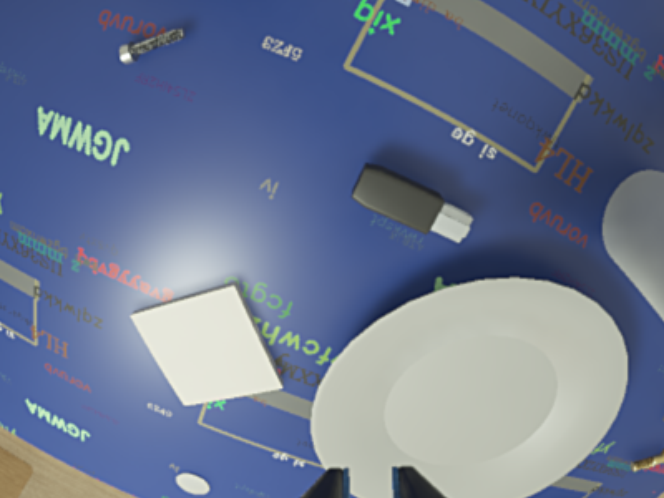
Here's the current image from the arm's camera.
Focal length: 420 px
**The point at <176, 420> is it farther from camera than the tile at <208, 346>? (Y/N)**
Y

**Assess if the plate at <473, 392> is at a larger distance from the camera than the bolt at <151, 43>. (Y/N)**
Y

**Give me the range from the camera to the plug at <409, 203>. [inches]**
Around 6.3 in.

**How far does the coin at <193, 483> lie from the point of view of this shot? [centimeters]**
I'd say 25.5 cm.

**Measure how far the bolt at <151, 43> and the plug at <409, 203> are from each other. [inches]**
4.9 in or so.

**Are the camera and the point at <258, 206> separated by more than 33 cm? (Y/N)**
N

